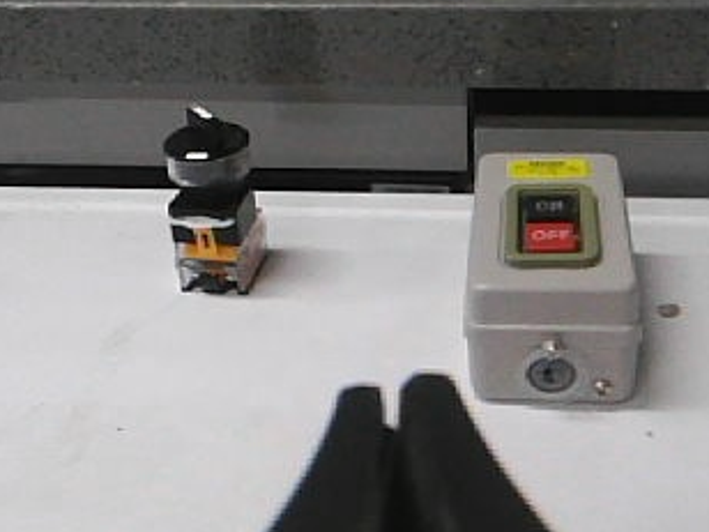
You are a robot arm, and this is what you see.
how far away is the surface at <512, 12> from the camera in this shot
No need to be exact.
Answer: 19 inches
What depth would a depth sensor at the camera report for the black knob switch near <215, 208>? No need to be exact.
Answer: 18 inches
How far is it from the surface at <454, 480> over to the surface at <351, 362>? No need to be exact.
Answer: 13 inches
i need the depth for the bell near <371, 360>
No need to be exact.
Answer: This image doesn't seem to have a bell in it.
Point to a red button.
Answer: <551, 238>
